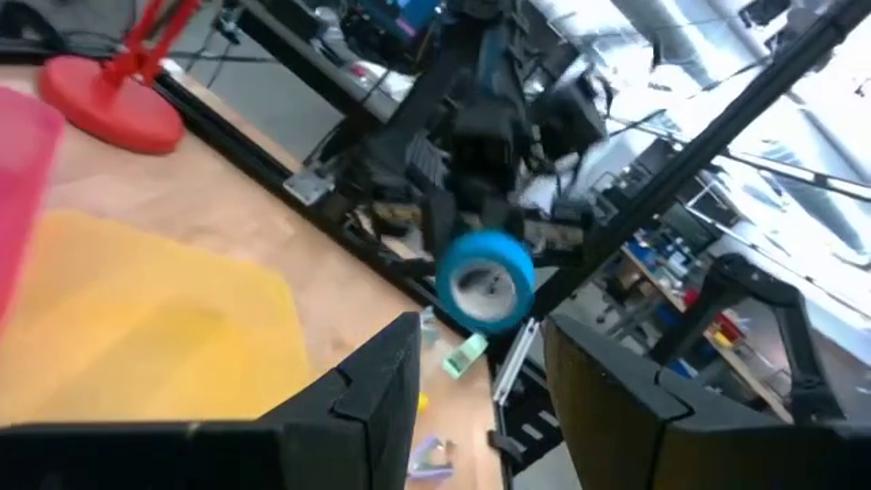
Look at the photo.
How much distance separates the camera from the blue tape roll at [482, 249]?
In this image, the depth of the blue tape roll at [482, 249] is roughly 275mm.

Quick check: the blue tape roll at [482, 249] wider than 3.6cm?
yes

